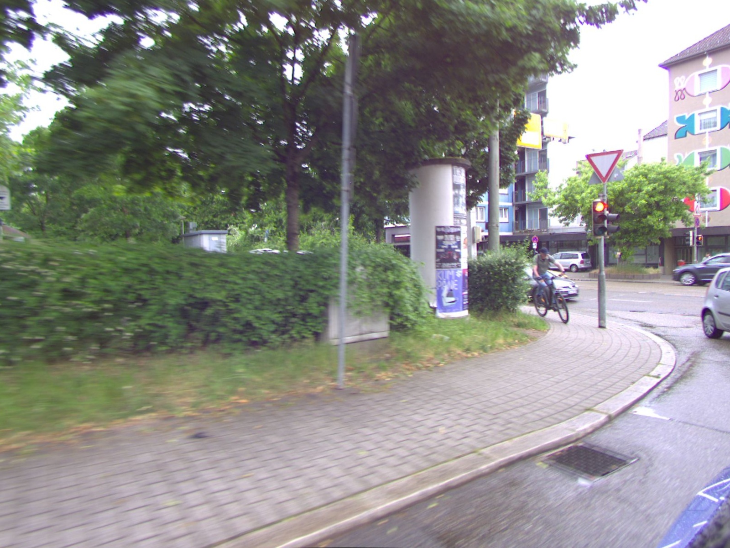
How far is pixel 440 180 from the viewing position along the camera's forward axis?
914 cm

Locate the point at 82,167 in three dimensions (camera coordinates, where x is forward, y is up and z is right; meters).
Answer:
(5.33, 1.23, -3.40)

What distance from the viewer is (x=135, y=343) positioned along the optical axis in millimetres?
5573

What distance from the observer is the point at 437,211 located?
918cm

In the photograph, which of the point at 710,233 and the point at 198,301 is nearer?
the point at 198,301

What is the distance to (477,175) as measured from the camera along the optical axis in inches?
503

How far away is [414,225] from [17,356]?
23.0 ft

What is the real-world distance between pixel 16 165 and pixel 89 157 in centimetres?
78

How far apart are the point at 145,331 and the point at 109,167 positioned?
288 centimetres

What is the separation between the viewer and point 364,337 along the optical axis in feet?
22.3

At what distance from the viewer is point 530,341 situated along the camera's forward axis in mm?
8485

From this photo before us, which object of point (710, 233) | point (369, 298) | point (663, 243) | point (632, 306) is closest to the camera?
point (369, 298)

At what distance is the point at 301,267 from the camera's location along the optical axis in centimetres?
645

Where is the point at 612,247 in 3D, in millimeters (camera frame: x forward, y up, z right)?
(39052, 2152, 20907)

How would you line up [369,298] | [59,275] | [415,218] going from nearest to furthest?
[59,275] < [369,298] < [415,218]

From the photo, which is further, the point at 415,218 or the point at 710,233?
the point at 710,233

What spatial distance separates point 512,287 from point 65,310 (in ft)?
28.8

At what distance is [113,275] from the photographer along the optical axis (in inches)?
197

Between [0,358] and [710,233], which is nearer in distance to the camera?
[0,358]

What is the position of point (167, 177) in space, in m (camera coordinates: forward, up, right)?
(8.22, 1.71, -3.65)

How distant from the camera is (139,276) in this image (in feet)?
17.0

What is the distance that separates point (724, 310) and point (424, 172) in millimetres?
6810

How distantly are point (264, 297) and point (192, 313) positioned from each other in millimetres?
932
